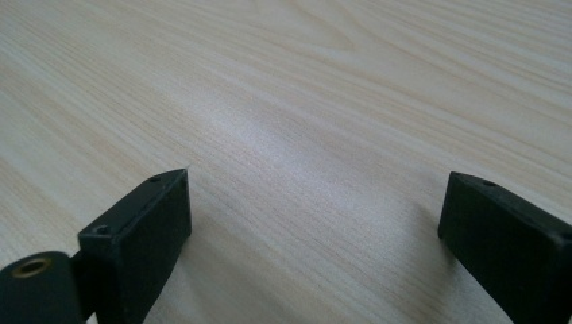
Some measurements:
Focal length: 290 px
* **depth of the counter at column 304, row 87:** 13 centimeters
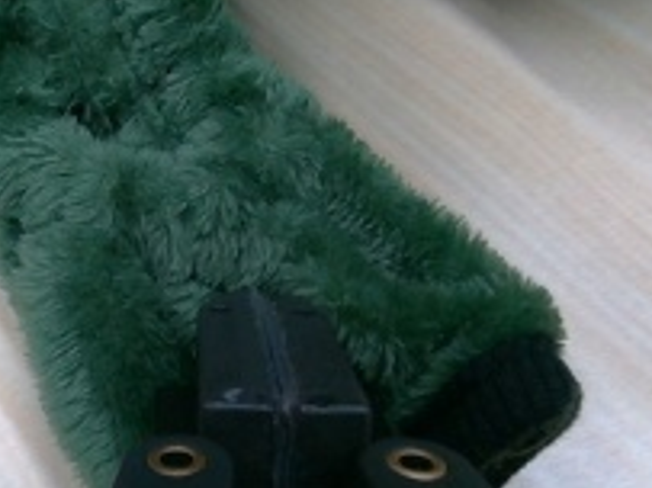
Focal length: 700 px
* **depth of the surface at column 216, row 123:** 10 centimeters
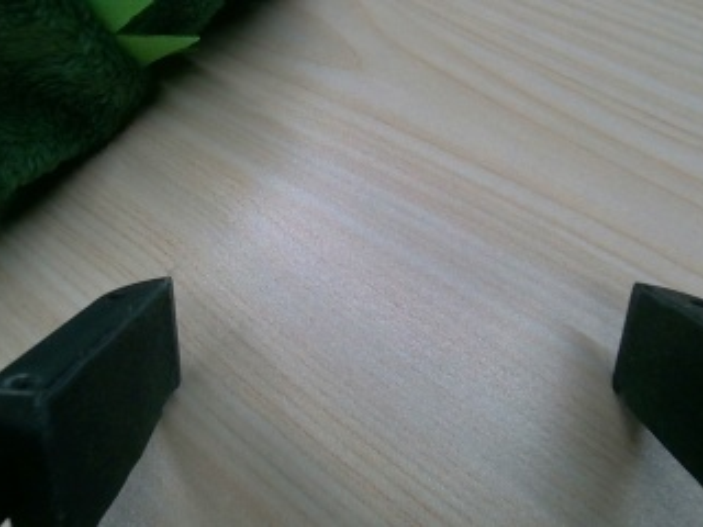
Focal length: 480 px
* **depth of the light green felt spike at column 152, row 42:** 12 centimeters
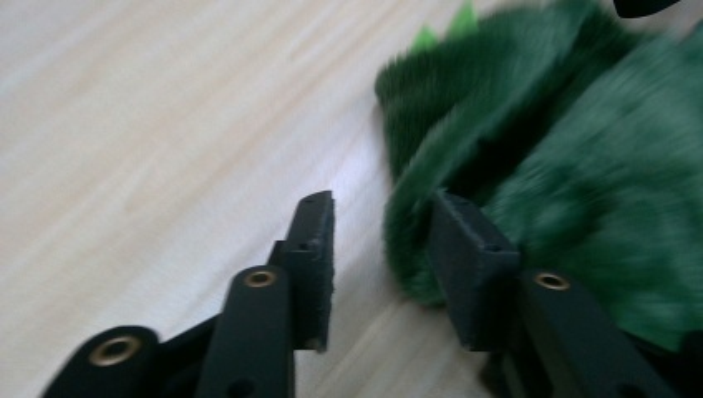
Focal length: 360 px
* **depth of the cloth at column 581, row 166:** 10 centimeters
